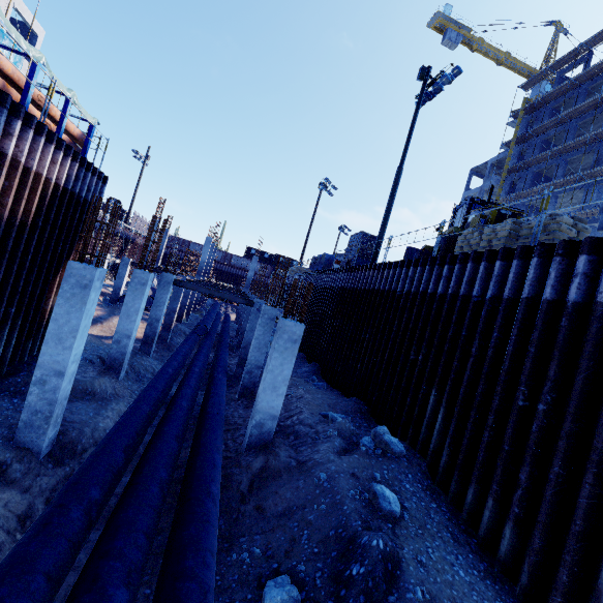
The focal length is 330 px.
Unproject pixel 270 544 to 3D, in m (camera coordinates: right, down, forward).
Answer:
(-0.57, 4.45, 6.17)

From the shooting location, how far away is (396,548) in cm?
556

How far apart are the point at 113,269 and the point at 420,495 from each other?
4242 cm

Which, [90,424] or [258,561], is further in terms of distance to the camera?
[90,424]

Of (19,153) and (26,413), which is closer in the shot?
(26,413)

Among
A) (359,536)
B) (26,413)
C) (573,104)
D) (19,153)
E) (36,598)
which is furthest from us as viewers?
(573,104)

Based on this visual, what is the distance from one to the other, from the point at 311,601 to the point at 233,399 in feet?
29.2

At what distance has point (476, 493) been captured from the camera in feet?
22.7

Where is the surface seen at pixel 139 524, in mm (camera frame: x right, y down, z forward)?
(-2125, 2924, 4429)

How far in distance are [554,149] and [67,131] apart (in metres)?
42.9

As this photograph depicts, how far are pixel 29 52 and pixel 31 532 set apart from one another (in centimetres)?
1082

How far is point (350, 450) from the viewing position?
885cm

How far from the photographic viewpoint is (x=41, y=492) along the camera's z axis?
7.24 meters

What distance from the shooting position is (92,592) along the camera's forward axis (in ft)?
11.3

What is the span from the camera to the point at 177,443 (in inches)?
269

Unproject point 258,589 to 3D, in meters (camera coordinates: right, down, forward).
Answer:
(-0.69, 4.61, 5.41)

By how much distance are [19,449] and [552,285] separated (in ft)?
38.3

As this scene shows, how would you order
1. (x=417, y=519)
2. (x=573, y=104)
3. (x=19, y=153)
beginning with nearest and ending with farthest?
(x=417, y=519)
(x=19, y=153)
(x=573, y=104)

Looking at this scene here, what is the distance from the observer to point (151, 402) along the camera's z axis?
8.22 meters

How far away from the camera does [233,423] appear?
10947 mm

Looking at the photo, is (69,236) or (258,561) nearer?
(258,561)

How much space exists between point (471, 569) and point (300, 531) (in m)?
3.02

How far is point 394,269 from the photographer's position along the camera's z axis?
1324 centimetres
